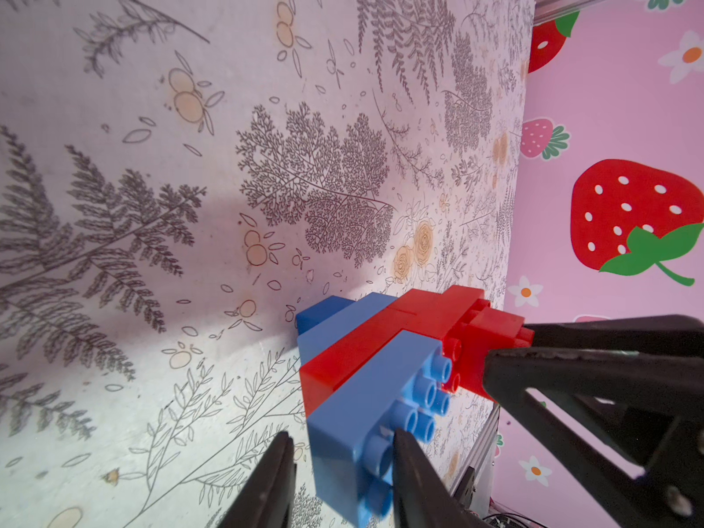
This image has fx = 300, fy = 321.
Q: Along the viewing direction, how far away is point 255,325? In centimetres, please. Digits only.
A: 14.6
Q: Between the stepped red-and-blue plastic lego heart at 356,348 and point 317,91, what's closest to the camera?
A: stepped red-and-blue plastic lego heart at 356,348
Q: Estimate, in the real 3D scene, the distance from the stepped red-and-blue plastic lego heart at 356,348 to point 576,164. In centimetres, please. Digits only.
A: 61.8
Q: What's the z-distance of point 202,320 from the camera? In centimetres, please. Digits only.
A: 12.5
